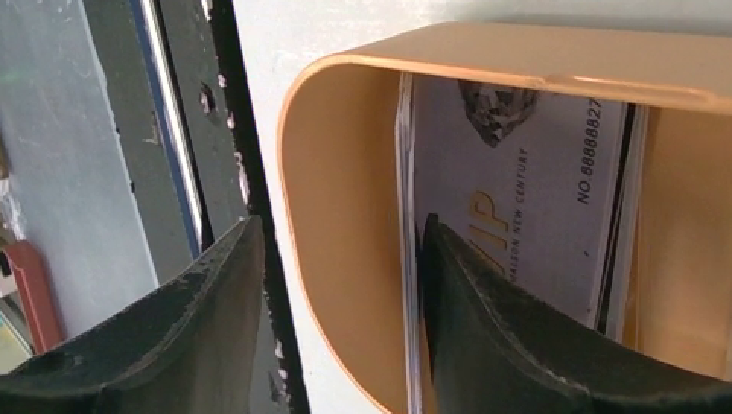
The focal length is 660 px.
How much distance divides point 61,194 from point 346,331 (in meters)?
0.382

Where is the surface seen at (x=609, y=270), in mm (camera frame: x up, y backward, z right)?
(-15, -157, 57)

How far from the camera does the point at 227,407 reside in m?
0.104

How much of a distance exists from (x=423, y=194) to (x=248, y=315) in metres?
0.078

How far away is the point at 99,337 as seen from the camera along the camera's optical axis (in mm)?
84

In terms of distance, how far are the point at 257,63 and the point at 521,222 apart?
0.122 m

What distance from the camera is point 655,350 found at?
157mm

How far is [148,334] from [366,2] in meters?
0.132

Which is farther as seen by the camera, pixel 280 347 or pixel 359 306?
pixel 280 347

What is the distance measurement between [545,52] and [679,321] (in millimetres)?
71

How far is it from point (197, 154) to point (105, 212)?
0.157 metres

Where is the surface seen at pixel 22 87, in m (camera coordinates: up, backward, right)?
(0.088, -0.468, -0.253)

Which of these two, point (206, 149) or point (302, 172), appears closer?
point (302, 172)

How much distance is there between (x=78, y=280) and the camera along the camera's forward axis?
552mm

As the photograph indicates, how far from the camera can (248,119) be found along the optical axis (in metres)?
0.265

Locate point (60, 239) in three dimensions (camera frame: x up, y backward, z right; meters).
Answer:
(-0.027, -0.549, -0.259)

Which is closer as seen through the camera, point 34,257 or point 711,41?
point 711,41

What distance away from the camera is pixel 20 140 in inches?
20.84

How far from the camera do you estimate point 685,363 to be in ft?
0.499

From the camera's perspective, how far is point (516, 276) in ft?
0.585

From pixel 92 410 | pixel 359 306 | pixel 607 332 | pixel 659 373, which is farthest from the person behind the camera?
pixel 359 306

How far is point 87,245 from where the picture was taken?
0.492 metres

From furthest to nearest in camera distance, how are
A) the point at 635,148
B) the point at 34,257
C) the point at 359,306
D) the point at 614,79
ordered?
the point at 34,257, the point at 359,306, the point at 635,148, the point at 614,79
